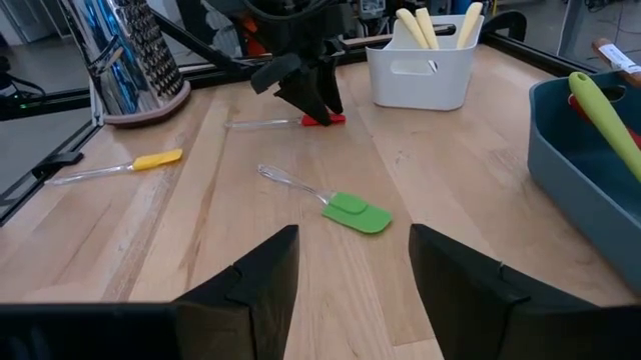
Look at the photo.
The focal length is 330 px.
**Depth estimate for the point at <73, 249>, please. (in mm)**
It's roughly 303 mm from the lens.

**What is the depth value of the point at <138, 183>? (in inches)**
I'd estimate 15.1 in.

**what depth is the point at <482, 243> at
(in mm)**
It's about 250 mm away.

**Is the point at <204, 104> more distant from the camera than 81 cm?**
no

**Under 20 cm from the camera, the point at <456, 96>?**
no

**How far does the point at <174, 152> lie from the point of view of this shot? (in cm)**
42.6 cm from the camera.

